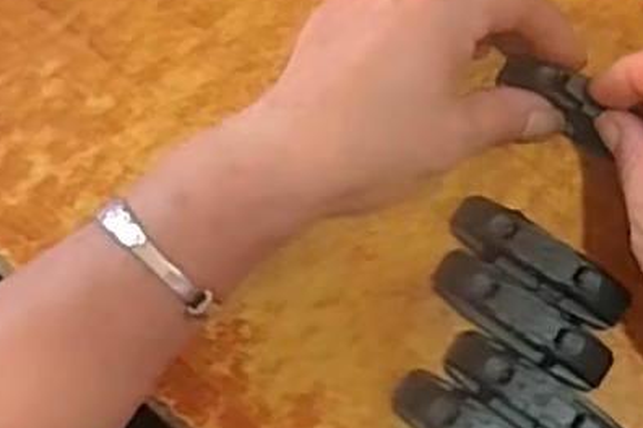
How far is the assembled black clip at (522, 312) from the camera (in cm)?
38.0
